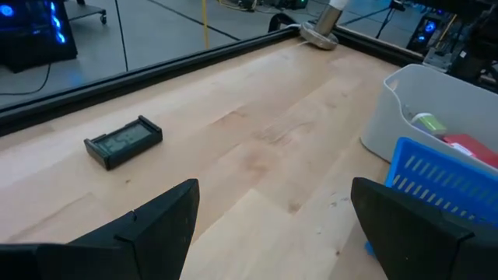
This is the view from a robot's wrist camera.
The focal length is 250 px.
Would the gripper's fingertips pass the white bin at (421, 90) on a forward move of 40 centimetres?
A) Yes
B) No

A

The blue basket at (457, 187): move left or right to align with the gripper?
A) right
B) left

B

Up or down in the image: which way must the white bin at (421, 90) move to reach the blue basket at (457, 187)?
A) down
B) up

A

The white bin at (421, 90) is where the blue basket at (457, 187) needs to go. Does it have to move closer to the camera or farther from the camera?
A) closer
B) farther

B

With the gripper held still, toward which side of the image should the white bin at (421, 90) be moved to come in line with it?
A) right
B) left

B

